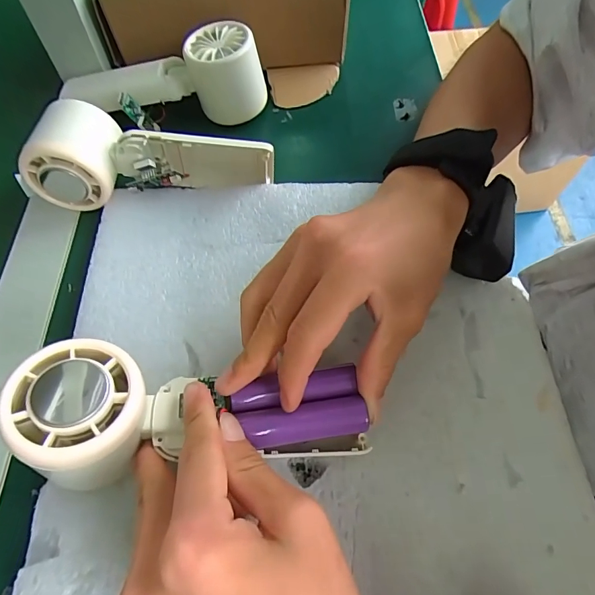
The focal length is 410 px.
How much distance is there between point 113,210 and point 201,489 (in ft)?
0.711

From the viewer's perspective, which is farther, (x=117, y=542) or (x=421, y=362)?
(x=421, y=362)

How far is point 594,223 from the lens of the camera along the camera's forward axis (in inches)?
49.81

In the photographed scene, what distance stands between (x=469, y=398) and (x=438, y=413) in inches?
0.81

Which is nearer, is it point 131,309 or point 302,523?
point 302,523

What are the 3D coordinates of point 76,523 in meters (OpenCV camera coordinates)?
(-0.108, 0.110, 0.199)

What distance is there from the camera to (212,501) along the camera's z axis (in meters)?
0.143

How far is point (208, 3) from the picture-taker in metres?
0.330

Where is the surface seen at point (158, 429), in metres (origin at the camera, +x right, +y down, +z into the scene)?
(-0.065, 0.062, 0.191)

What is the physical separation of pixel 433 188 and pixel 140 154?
0.194 metres

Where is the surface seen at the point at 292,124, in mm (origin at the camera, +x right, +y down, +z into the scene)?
(-5, -148, 351)

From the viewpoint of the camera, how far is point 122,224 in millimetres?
285

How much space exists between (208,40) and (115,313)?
21.7 centimetres

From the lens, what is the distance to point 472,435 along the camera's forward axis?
22.1 centimetres

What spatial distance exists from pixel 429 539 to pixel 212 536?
0.121m

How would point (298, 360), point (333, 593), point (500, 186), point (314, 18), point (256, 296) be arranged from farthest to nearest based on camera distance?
point (314, 18)
point (500, 186)
point (256, 296)
point (298, 360)
point (333, 593)

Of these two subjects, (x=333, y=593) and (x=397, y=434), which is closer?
(x=333, y=593)

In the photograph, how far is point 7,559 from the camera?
0.200m

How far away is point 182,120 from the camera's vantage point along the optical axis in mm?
342

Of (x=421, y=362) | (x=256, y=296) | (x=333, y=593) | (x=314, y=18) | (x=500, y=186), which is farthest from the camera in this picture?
(x=314, y=18)

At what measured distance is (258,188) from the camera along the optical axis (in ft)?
0.969

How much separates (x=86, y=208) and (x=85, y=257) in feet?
0.140

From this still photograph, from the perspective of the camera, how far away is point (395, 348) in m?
0.200
